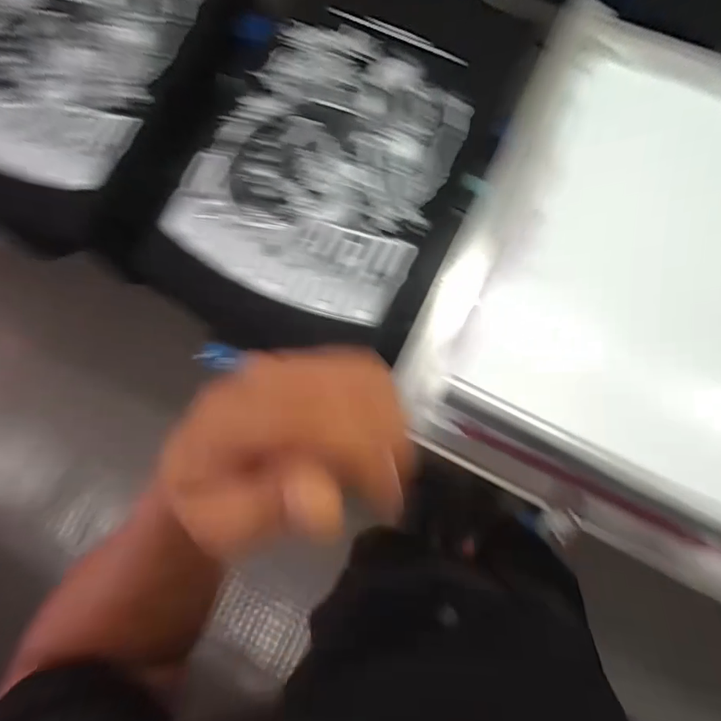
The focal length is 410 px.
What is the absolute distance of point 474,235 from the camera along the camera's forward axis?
0.574m

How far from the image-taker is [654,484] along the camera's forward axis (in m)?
0.407

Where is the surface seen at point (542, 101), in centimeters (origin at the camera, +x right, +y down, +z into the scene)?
(27.1, -38.3, 59.4)

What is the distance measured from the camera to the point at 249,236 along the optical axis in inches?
25.03

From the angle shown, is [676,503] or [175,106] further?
[175,106]

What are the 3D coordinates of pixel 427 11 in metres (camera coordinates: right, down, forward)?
(0.143, -0.715, 0.842)

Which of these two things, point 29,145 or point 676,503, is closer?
point 676,503

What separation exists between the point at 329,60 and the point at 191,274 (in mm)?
435

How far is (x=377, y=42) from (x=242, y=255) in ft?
1.337

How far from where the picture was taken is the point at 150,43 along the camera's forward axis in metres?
0.715

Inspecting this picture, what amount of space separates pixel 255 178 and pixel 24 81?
0.440 meters

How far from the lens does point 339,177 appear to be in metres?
0.631

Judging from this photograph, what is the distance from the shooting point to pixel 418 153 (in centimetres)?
62.8

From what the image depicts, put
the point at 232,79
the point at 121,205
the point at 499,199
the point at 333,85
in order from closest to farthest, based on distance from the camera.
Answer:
1. the point at 499,199
2. the point at 333,85
3. the point at 121,205
4. the point at 232,79

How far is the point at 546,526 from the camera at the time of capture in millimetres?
511

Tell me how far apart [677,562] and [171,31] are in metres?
1.120

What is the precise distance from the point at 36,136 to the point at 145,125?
0.160 m

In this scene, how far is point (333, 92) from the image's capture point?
2.149ft

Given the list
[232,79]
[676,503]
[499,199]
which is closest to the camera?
[676,503]

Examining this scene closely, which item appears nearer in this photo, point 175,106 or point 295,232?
point 295,232

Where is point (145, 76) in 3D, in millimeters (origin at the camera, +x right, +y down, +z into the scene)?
(-345, -463, 704)

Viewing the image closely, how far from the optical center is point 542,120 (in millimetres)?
594

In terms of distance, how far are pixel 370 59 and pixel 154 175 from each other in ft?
1.427
